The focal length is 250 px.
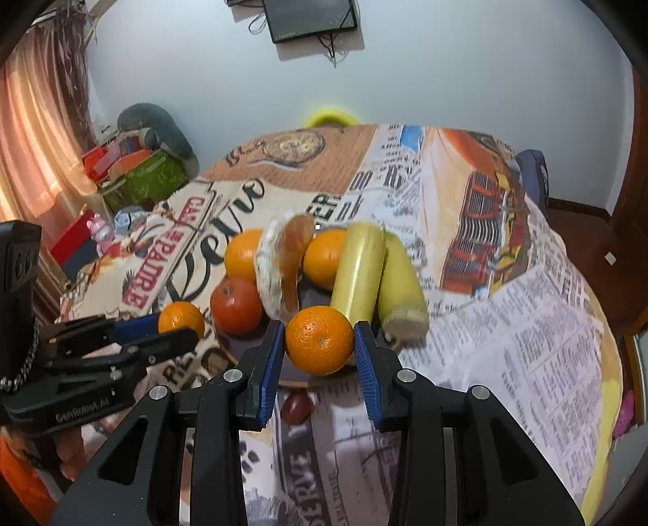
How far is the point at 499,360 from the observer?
6.17 inches

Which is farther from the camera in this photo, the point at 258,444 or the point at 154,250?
the point at 154,250

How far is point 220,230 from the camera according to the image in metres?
0.34

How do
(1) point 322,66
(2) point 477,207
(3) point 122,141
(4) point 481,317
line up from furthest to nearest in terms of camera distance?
(3) point 122,141
(1) point 322,66
(2) point 477,207
(4) point 481,317

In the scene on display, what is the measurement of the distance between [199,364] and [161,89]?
1672mm

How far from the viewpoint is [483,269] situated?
221mm

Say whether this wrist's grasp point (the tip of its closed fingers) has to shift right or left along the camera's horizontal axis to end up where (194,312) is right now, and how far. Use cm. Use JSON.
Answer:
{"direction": "left", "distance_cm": 8.9}

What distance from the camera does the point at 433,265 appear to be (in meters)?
0.24

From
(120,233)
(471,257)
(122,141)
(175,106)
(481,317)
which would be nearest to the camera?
(481,317)

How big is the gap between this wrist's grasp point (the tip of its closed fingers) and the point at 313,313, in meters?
0.02

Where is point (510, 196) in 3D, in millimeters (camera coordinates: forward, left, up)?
(296, -306, 112)

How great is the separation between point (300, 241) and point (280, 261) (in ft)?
0.10

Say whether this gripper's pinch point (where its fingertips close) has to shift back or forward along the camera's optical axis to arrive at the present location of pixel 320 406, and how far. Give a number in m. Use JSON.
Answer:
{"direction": "forward", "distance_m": 0.039}

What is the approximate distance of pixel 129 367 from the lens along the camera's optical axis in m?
0.10

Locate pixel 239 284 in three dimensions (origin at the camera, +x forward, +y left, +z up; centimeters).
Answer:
(20.2, 6.4, -1.4)

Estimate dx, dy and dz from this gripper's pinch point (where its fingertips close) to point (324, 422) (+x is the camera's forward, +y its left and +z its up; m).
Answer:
(0.030, -0.005, -0.077)

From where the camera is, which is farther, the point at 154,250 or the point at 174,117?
the point at 174,117

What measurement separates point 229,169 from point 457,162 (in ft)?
1.43

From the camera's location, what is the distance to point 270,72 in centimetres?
95.7

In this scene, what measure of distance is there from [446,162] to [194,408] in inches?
17.45

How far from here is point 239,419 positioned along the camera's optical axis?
6.4 cm

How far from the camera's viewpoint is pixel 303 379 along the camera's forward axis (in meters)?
0.17

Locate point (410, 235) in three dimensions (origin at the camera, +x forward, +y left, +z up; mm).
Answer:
(277, -109, 38)

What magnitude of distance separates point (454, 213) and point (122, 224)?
2.578ft

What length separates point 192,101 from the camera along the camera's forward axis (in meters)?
1.09

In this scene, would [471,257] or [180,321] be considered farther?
[471,257]

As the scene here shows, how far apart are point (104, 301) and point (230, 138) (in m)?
1.28
